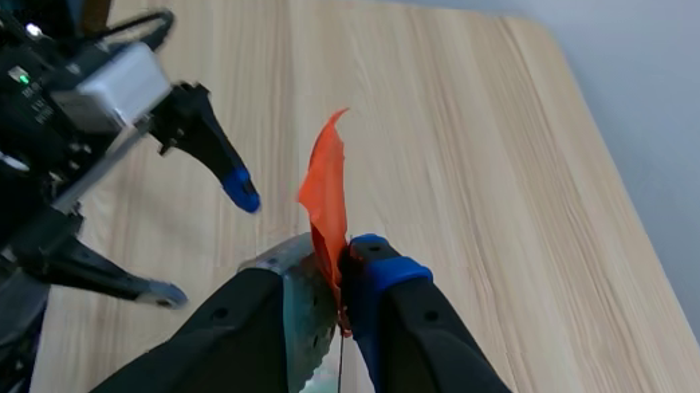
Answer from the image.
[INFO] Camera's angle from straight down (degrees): 38
